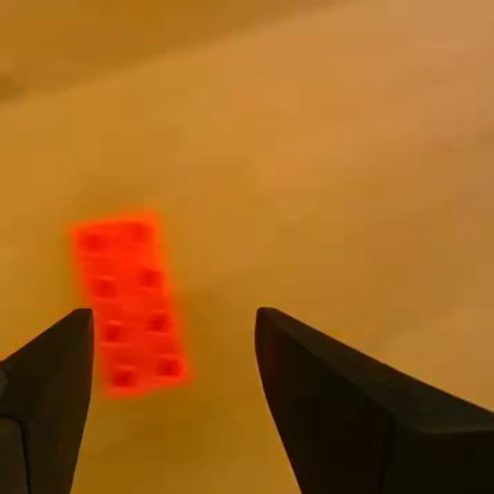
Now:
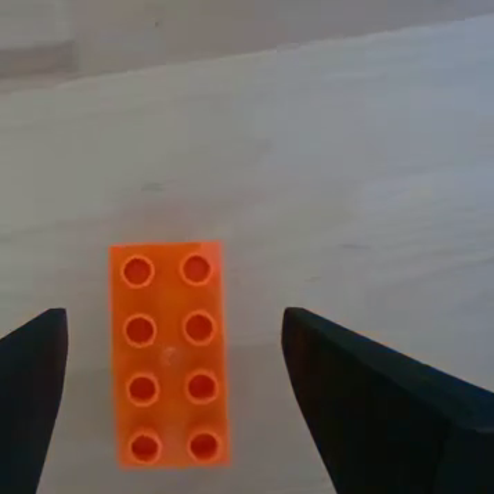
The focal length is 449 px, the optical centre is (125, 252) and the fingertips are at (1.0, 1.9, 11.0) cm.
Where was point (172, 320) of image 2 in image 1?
[126, 274]
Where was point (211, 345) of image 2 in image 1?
[158, 286]
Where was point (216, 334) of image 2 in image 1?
[164, 281]
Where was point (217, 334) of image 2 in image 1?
[166, 281]
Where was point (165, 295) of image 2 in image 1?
[117, 256]
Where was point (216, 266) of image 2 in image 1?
[156, 230]
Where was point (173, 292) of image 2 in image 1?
[123, 253]
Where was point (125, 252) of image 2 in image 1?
[81, 231]
